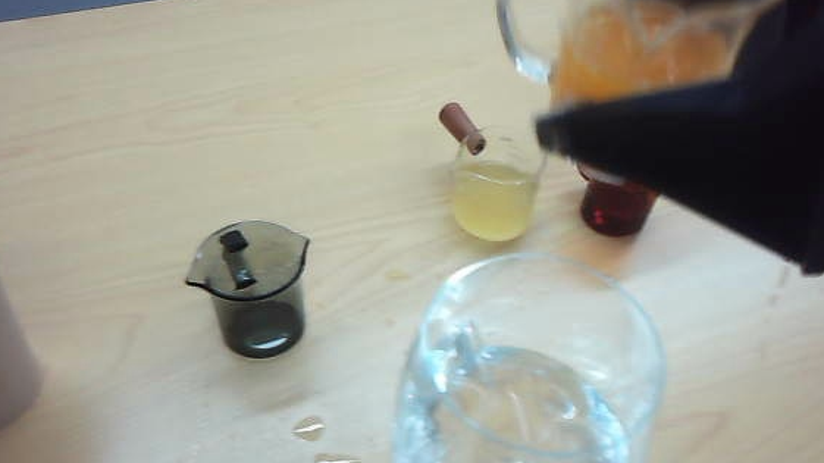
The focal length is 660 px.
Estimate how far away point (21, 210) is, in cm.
45.4
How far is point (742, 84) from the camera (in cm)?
16.8
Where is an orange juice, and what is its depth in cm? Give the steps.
Pixel: (613, 58)
Opposite edges: (559, 57), (722, 37)
Apparent size = √((722 − 559)² + (57 − 37)²) = 164 px
Physical size ≈ 4.7 cm
Depth = focal length × physical size ÷ apparent size = 660 × 4.7 ÷ 164 = 18.9 cm
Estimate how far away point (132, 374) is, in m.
0.383
